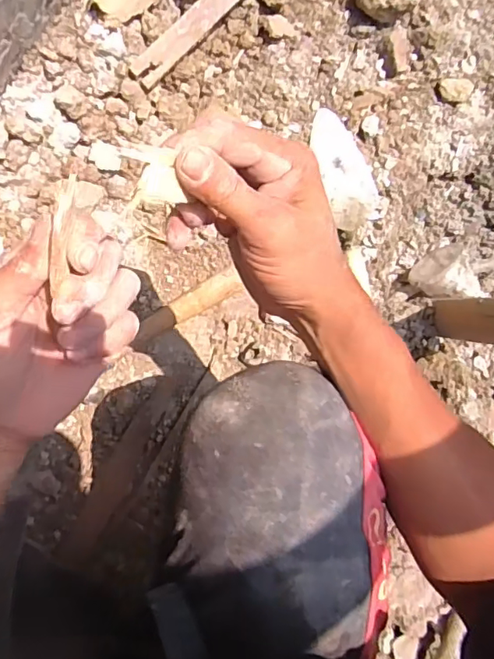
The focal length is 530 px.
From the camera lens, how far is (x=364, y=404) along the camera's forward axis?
12.95 inches

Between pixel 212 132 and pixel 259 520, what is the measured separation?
209mm

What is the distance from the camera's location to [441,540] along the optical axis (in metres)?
0.34

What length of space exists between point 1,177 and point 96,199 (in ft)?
0.34

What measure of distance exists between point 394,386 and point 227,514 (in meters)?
0.12

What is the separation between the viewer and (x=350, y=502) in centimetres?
31.5

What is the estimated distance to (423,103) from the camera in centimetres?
75.7

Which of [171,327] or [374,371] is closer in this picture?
[374,371]

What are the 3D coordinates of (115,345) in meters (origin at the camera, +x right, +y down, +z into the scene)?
(-0.073, 0.008, 0.297)

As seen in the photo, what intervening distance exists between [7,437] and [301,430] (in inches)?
6.44

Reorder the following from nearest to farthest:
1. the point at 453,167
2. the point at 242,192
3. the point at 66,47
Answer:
the point at 242,192 < the point at 66,47 < the point at 453,167

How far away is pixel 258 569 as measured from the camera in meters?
0.31

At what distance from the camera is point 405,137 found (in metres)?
0.74

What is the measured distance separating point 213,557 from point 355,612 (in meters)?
0.09

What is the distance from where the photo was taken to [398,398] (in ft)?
1.05

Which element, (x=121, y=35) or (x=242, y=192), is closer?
(x=242, y=192)

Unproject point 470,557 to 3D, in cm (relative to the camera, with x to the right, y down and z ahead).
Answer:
(13.6, 13.8, 33.6)

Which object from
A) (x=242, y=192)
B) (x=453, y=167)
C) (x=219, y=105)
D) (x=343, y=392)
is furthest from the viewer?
(x=453, y=167)

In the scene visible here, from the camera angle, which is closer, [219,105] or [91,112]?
[91,112]

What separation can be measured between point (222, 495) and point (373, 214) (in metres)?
0.53

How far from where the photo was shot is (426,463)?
32.2 centimetres

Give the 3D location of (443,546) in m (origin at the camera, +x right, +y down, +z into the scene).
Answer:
(0.123, 0.135, 0.344)

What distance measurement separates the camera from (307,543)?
304 mm
